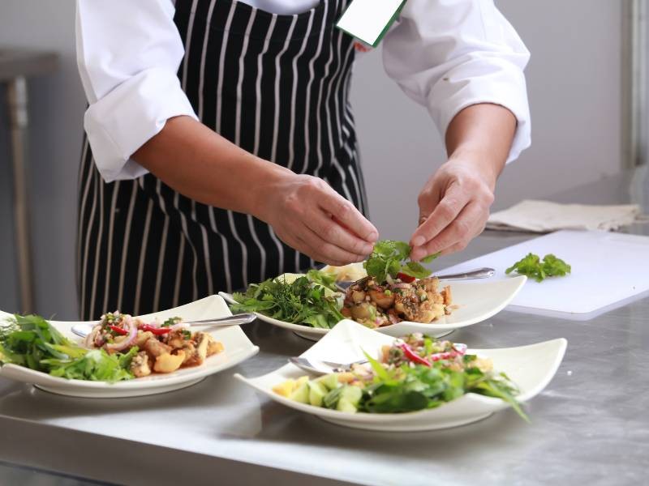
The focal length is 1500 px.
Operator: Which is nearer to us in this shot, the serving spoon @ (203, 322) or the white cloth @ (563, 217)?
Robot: The serving spoon, it seems.
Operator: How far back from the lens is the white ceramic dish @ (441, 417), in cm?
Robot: About 127.8 centimetres.
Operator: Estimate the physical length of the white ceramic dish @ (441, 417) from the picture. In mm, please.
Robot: close to 285 millimetres
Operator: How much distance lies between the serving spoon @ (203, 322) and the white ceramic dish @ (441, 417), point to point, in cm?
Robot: 35.7 centimetres or so.
